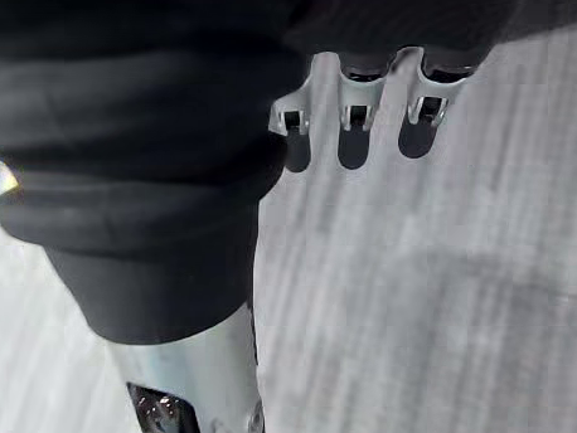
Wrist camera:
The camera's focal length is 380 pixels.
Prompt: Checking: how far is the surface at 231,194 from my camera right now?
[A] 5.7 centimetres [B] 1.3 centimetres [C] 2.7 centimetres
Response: A

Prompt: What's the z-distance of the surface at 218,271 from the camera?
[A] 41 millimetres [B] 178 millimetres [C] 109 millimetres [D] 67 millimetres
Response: D

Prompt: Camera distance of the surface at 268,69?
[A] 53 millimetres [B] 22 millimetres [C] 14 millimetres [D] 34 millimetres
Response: A

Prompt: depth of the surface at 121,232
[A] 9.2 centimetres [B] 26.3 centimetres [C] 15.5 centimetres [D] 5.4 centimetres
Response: D

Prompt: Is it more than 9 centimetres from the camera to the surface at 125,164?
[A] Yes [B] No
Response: B

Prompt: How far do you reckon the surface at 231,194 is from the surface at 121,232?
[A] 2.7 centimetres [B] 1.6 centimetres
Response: B

